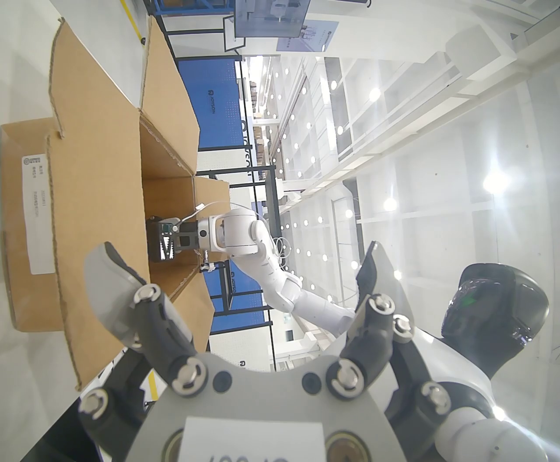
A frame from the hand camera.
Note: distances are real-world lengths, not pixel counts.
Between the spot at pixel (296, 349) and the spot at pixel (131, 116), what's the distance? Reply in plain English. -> About 19.5 ft apart.
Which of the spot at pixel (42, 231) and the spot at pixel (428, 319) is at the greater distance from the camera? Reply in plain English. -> The spot at pixel (428, 319) is farther.
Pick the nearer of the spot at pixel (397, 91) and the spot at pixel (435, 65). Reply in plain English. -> The spot at pixel (435, 65), it seems.
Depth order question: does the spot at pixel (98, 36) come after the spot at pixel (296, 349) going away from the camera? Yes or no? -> no
